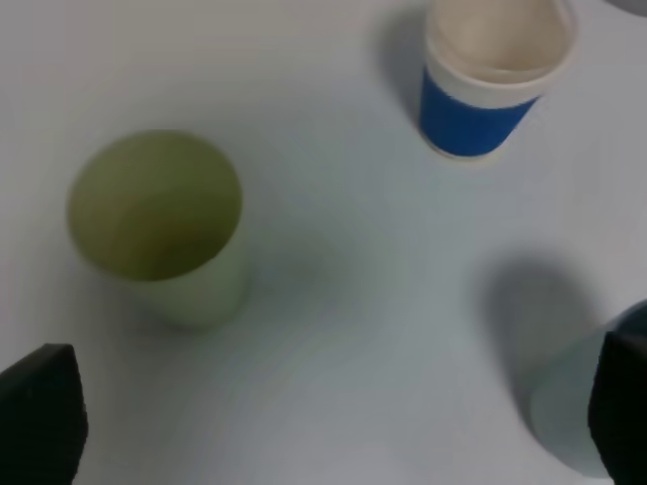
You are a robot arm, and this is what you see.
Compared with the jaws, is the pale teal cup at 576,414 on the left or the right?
right
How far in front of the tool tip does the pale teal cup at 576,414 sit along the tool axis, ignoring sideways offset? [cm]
11.3
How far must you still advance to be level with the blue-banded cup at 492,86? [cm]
20.7
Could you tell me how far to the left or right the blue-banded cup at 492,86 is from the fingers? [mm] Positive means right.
80
